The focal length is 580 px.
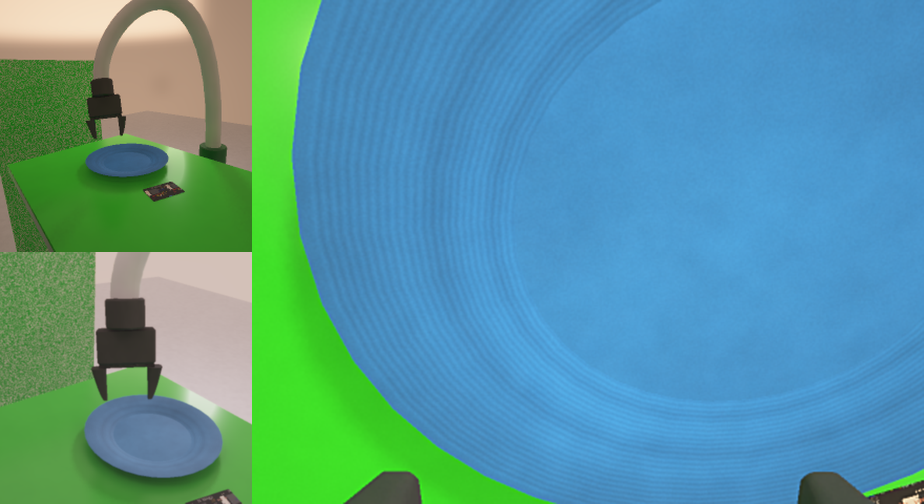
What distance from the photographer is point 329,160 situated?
14.7 centimetres

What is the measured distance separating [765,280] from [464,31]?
12.0cm

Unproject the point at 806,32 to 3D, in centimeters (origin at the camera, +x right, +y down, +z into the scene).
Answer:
(5.7, -5.7, 14.8)

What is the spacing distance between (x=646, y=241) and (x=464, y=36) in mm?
80

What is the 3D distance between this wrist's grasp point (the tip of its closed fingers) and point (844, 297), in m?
0.12

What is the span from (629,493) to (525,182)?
0.14 metres

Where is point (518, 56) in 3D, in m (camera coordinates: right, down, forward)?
(-0.017, -0.049, 0.144)

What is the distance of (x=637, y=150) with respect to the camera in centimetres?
16.3

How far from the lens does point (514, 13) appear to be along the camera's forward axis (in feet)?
0.45

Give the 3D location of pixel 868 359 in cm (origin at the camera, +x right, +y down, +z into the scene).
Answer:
(10.5, 4.0, 21.2)

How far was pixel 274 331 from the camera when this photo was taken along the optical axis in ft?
0.65

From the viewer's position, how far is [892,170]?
0.559 ft

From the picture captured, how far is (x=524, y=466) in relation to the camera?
0.708 feet

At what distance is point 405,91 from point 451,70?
0.041 feet

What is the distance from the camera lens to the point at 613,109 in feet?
0.52

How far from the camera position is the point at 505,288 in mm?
185

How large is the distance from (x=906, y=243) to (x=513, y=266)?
0.13 m

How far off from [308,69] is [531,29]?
5.2cm

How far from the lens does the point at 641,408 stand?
0.22 meters
